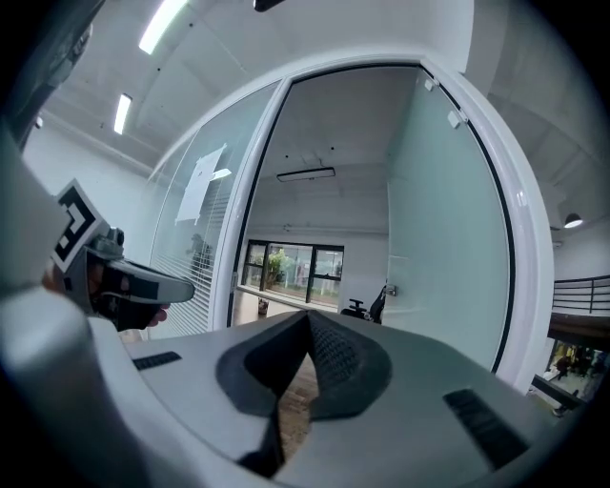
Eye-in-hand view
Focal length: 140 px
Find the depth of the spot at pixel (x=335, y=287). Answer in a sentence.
The spot at pixel (x=335, y=287) lies at roughly 151.5 inches from the camera.
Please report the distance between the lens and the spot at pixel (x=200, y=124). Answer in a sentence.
The camera is separated from the spot at pixel (x=200, y=124) by 46.5 inches.
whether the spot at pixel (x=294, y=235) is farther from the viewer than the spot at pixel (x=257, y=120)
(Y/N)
Y.
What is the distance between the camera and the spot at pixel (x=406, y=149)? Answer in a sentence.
The range from the camera to the spot at pixel (x=406, y=149) is 33.8 inches.
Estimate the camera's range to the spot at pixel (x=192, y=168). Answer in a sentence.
Seen from the camera, the spot at pixel (x=192, y=168) lies at a depth of 34.2 inches.
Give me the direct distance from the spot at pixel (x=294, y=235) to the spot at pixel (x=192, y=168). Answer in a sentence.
The distance from the spot at pixel (x=294, y=235) to the spot at pixel (x=192, y=168) is 145.4 inches.
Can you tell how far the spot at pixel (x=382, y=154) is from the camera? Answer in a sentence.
The estimated depth of the spot at pixel (x=382, y=154) from the camera is 94.0 inches.
